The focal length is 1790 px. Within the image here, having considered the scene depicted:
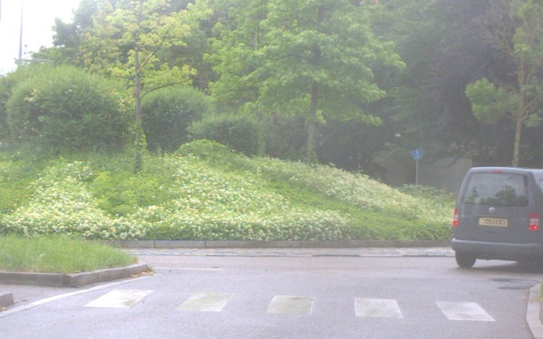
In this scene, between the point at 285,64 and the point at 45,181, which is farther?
the point at 285,64

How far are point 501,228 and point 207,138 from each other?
601 inches

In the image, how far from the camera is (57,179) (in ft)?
129

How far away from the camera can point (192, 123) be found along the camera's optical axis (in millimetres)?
45288

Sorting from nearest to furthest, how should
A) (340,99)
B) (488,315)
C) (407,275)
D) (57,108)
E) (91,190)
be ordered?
(488,315) < (407,275) < (91,190) < (57,108) < (340,99)

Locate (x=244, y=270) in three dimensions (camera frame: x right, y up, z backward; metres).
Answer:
(-0.44, -1.65, -29.45)

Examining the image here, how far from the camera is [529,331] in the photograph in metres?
18.9

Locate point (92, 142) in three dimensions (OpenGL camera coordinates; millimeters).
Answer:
(-4101, 616, -40843)

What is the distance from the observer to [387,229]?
3745 cm

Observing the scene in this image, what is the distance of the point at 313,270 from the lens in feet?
99.1

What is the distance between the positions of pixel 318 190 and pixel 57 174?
19.4 ft

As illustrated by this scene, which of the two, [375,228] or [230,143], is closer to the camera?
[375,228]

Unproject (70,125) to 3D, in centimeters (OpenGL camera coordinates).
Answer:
(-461, 101, -4087)

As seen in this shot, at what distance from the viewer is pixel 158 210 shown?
3714cm

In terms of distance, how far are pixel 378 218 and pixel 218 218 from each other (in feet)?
14.7

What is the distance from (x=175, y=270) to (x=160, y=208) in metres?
8.36

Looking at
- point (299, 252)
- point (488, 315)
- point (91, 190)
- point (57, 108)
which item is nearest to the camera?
point (488, 315)

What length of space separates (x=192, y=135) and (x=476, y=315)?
25.0m

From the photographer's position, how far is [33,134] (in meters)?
41.8

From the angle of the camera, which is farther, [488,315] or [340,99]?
[340,99]

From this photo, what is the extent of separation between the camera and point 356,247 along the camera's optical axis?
119 feet

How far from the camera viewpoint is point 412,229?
3791 cm

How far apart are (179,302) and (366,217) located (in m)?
17.5
